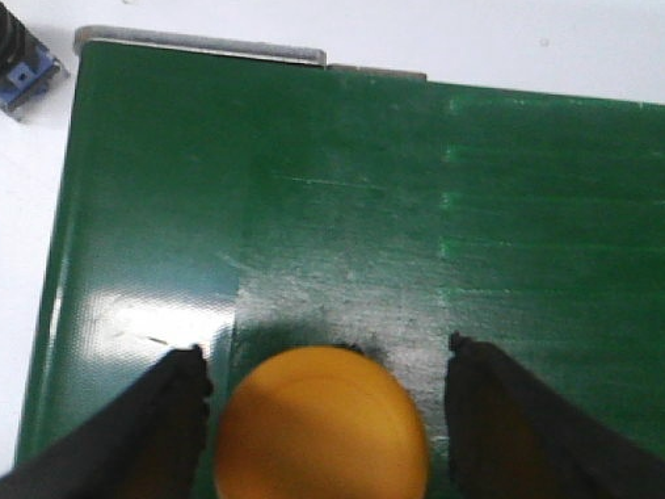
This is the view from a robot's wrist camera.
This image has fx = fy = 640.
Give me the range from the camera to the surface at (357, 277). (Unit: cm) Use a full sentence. The camera sees the surface at (357, 277) at a depth of 19.6 cm.
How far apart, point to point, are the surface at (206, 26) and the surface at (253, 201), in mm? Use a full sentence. The estimated distance from the surface at (253, 201) to the surface at (206, 26) is 117 mm.
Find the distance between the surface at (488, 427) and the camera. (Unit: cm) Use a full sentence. Seen from the camera, the surface at (488, 427) lies at a depth of 10.7 cm.
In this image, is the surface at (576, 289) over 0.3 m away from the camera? No.
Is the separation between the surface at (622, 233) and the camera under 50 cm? Yes.
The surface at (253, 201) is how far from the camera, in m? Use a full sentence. The z-distance from the camera to the surface at (253, 201) is 0.198 m.
